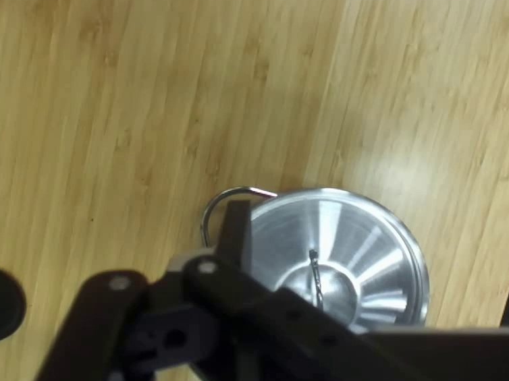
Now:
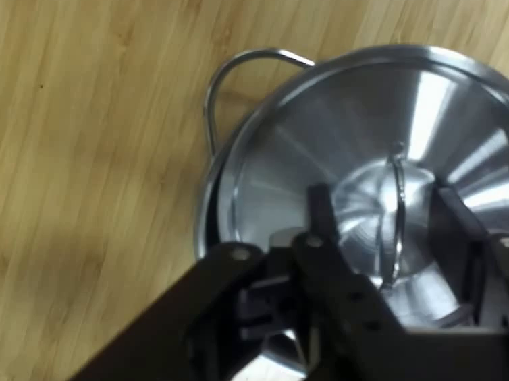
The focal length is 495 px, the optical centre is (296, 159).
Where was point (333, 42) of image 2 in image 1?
[292, 164]
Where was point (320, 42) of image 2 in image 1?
[283, 165]
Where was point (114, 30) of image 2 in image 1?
[138, 176]
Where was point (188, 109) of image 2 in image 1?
[195, 223]
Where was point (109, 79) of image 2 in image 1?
[137, 210]
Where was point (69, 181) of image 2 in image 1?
hidden
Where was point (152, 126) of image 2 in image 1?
[170, 238]
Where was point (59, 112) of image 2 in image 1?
[105, 236]
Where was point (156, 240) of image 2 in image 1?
hidden
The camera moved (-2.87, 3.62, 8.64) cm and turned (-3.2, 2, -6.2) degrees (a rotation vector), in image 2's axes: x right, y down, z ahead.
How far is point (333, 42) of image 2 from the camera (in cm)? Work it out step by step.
In image 1: (292, 164)
Lens distortion: small
Without the rotation = (292, 164) rotated by (3.2, -2, 6.2) degrees = (276, 135)
Disparity in y = 135 - 42 = 93 px
Pixels from centre = 135 - 159 = -24 px
Depth = (focal length * move down - pixels from centre * move ahead) / disparity = (495 * 3.62 - (-24) * 8.64) / 93 = (1791.9 - (-207.36)) / 93 = 1999.26 / 93 = 21.5 cm
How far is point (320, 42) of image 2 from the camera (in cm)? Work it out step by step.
In image 1: (283, 165)
Lens distortion: small
Without the rotation = (283, 165) rotated by (3.2, -2, 6.2) degrees = (267, 135)
Disparity in y = 135 - 42 = 93 px
Pixels from centre = 135 - 159 = -24 px
Depth = (focal length * move down - pixels from centre * move ahead) / disparity = (495 * 3.62 - (-24) * 8.64) / 93 = (1791.9 - (-207.36)) / 93 = 1999.26 / 93 = 21.5 cm
